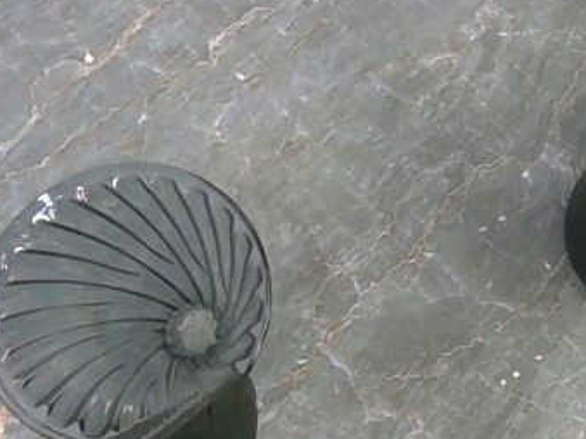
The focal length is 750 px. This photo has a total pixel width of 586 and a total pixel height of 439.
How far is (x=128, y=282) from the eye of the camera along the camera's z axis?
1.142 feet

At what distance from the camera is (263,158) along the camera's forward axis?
0.396m

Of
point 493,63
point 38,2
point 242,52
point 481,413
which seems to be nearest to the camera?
point 481,413

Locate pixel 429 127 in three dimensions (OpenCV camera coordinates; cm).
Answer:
(7.0, -4.7, 38.3)

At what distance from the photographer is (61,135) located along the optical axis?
421 mm

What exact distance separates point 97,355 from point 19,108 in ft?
0.520

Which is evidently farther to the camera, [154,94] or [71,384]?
[154,94]

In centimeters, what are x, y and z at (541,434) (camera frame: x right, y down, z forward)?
(11.4, 10.0, 32.7)

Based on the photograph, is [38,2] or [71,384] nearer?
[71,384]

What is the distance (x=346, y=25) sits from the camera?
0.409 m

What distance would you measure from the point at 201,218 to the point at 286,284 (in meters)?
0.074

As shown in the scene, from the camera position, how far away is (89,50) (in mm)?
433

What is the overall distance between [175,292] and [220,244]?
5.8 centimetres

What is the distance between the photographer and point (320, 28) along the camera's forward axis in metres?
0.411

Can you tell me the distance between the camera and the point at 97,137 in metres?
0.417

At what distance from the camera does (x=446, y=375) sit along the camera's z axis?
34.4 cm

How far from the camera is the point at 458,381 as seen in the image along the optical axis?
342mm

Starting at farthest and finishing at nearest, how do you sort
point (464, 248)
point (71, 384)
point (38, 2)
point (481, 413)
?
point (38, 2) → point (464, 248) → point (481, 413) → point (71, 384)

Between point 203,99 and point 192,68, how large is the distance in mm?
18

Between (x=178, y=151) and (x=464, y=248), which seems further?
(x=178, y=151)

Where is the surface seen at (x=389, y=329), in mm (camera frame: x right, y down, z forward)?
(46, 52, 357)

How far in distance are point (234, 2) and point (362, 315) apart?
18.2 cm

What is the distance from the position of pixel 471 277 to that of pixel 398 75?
0.372ft
